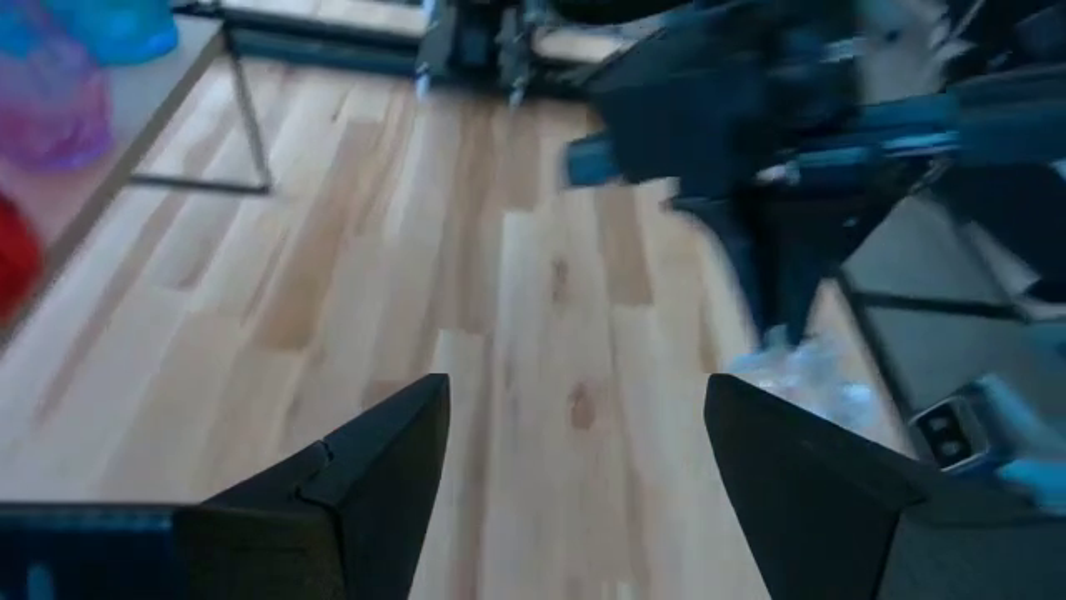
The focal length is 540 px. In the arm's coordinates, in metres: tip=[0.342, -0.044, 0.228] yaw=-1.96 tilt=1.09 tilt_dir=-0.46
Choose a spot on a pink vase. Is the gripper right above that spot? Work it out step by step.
Pink vase: at (54, 84)
Where the gripper would land: below the image
Offset right in the image ≈ -0.216 m
Offset up in the image ≈ 0.165 m
Image right, in the arm's axes = (cos(yaw), sin(yaw)) = (cos(-1.96), sin(-1.96)) = (-0.379, -0.925)
Image up, in the arm's axes = (-sin(yaw), cos(yaw)) = (0.925, -0.379)
Move = offset right * image right + offset up * image up = -0.216 * (-0.379, -0.925) + 0.165 * (0.925, -0.379) = (0.234, 0.137) m
Goal = tip + move = (0.342, -0.044) + (0.234, 0.137) = (0.576, 0.093) m
Distance to move = sqrt(0.234^2 + 0.137^2) = 0.271 m
Lined up (within 0.02 m)? 0.271 >= 0.02, so no
